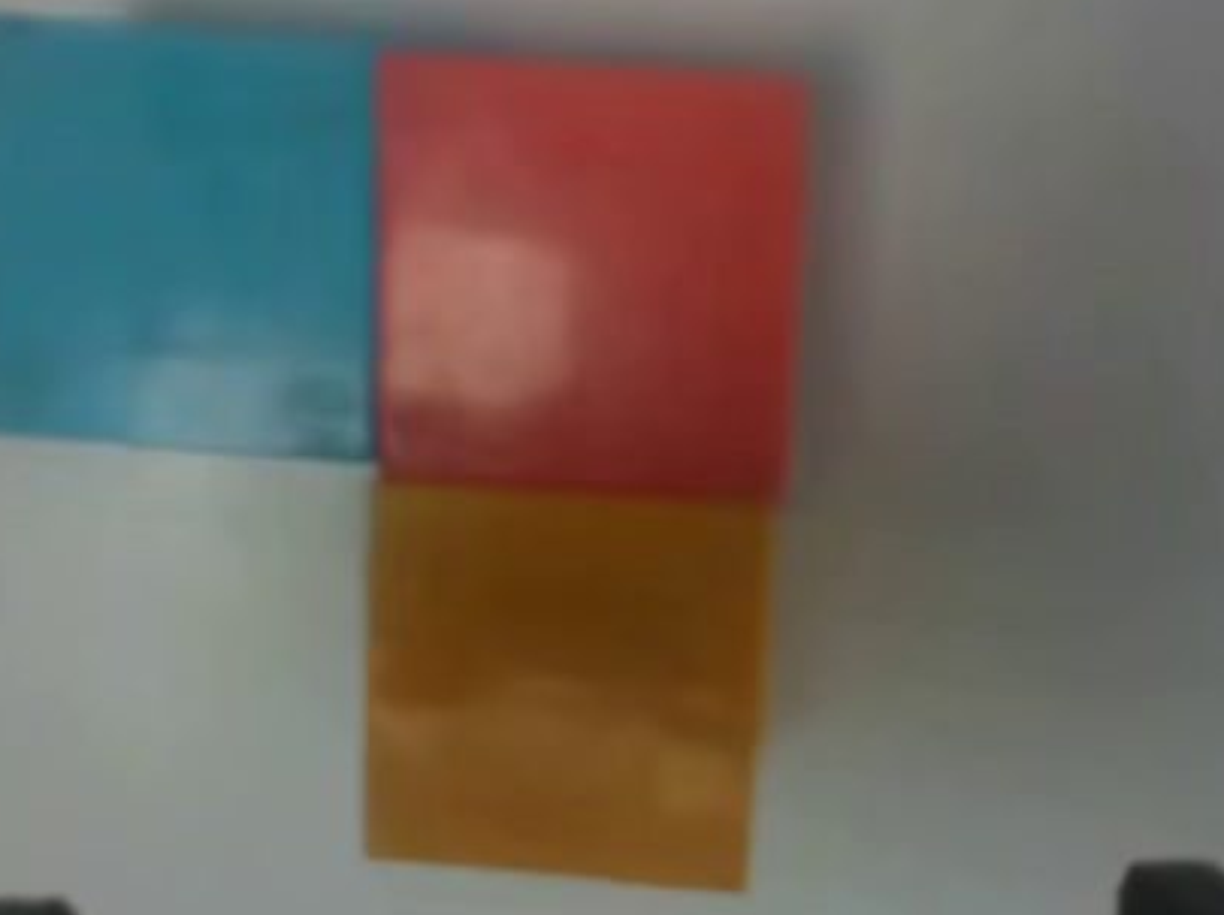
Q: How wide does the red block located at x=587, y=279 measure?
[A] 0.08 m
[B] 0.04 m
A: B
